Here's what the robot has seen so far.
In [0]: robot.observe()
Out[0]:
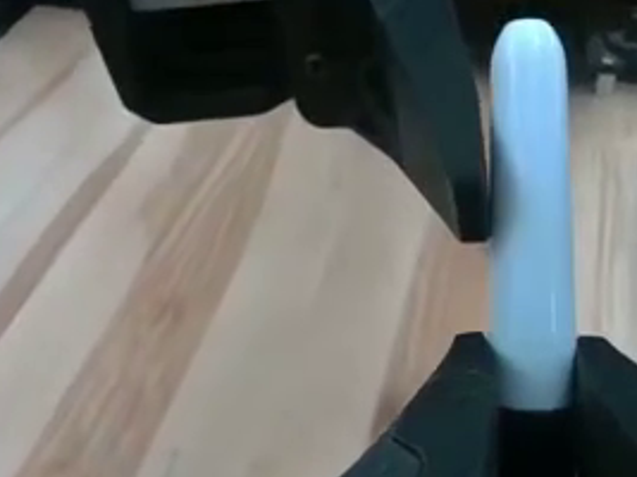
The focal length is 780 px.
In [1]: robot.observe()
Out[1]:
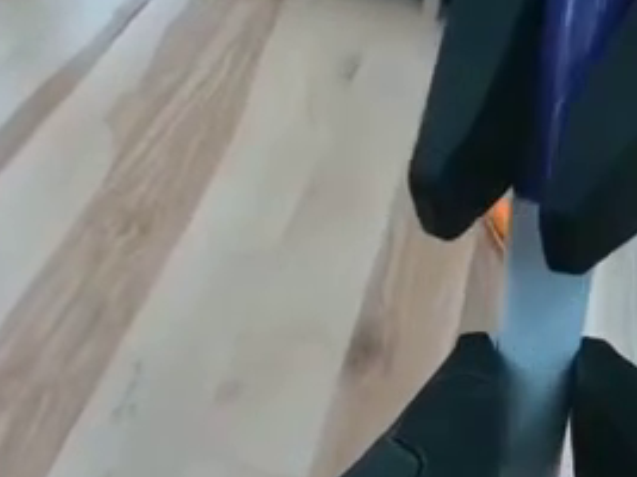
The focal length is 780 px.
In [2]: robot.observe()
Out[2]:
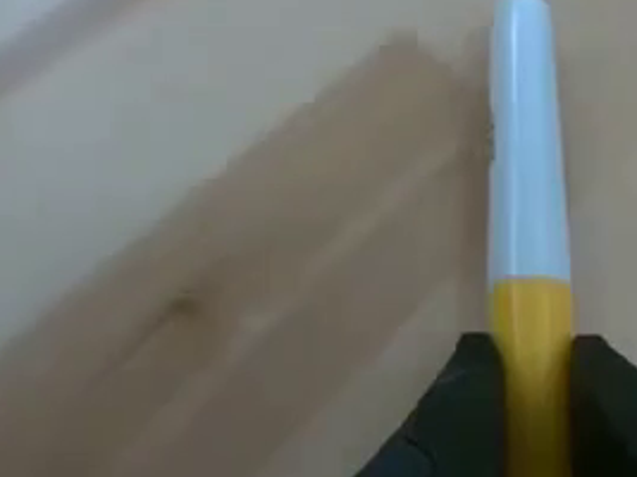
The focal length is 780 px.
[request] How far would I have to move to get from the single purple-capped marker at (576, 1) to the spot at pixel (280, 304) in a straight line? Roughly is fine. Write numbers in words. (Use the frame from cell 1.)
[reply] Twenty-seven centimetres
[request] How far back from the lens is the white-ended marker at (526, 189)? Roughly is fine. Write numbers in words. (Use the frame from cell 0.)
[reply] Ten centimetres
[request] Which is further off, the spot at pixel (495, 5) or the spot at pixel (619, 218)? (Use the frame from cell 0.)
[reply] The spot at pixel (619, 218)
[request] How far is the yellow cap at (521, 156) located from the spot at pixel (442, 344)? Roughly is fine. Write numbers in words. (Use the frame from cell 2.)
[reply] Three centimetres
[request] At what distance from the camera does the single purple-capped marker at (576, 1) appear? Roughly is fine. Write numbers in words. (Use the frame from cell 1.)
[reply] Nine centimetres
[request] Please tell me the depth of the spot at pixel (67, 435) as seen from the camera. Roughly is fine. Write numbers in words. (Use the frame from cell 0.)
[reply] Thirty-five centimetres
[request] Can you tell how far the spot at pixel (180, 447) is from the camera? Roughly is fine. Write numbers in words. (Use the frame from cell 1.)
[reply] Thirty centimetres
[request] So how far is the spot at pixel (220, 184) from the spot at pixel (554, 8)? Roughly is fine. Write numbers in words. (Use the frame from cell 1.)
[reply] Thirty-one centimetres
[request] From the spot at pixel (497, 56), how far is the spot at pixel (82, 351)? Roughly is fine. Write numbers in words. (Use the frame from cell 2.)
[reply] Eight centimetres
